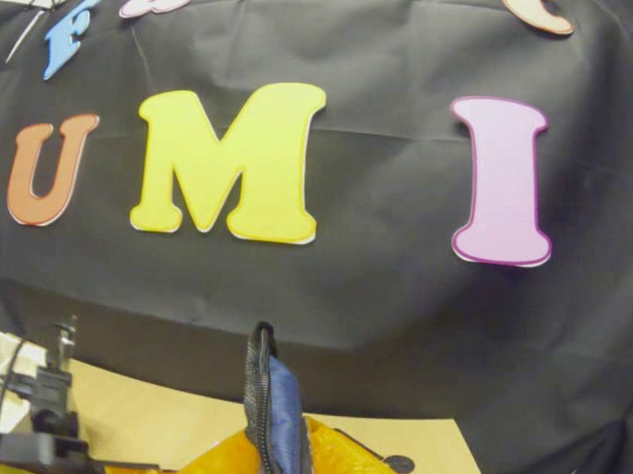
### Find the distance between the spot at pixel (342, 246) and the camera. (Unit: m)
About 0.512 m.

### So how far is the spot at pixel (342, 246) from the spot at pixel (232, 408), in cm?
approx 40.2 cm

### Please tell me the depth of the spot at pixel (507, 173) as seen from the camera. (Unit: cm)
Somewhere near 45.5 cm.

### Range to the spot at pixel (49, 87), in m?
The depth is 0.620 m.

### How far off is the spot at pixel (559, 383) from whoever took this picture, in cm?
It's roughly 46.5 cm from the lens.

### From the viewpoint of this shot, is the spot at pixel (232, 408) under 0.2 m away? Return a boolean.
false

